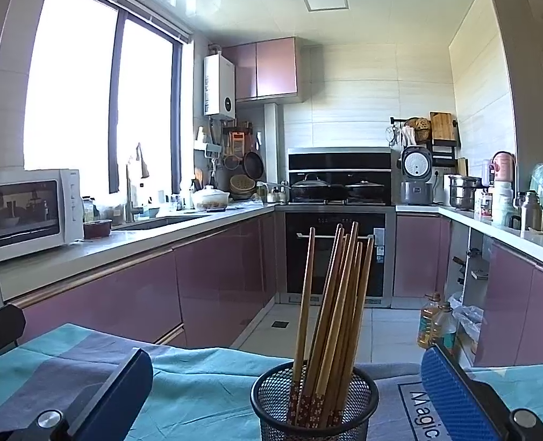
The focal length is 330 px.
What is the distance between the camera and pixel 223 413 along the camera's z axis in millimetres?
301

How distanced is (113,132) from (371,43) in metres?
2.260

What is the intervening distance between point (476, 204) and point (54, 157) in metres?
2.315

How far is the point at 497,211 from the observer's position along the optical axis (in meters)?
1.303

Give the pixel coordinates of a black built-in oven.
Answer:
[324,256]

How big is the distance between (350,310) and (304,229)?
86.24 inches

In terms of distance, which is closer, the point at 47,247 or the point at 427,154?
the point at 47,247

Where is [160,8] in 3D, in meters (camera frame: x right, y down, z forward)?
(-0.771, -1.489, 1.857)

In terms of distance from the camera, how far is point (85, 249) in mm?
856

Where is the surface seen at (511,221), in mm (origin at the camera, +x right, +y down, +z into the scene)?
(957, -26, 1073)

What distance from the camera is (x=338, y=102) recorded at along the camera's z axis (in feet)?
9.025

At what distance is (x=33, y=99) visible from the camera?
113.6 centimetres

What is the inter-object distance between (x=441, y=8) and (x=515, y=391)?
2485 millimetres

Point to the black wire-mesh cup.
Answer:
(314, 435)

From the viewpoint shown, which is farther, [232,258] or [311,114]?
[311,114]

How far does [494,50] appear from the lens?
1.448 metres

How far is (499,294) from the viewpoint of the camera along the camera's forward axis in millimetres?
1023

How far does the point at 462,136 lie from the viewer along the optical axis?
2376 millimetres

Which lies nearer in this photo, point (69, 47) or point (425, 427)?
point (425, 427)

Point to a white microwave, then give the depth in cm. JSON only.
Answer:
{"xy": [33, 210], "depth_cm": 77.5}
